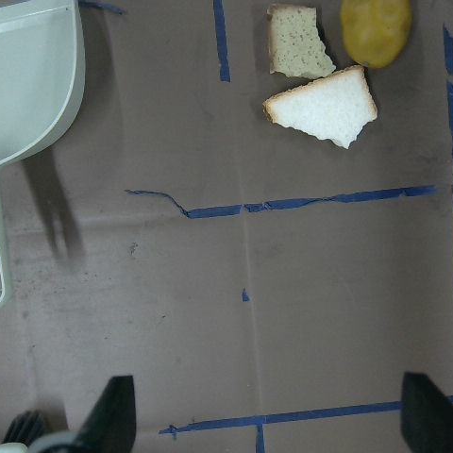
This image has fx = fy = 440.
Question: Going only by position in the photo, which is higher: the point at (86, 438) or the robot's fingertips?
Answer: In the photo, the robot's fingertips appear higher than the point at (86, 438).

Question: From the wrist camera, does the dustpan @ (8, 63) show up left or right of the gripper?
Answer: The dustpan @ (8, 63)? left.

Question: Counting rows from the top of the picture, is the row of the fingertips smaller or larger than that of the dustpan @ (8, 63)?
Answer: The row number is larger for the fingertips.

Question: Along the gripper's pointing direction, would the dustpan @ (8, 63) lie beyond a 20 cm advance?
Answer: Yep

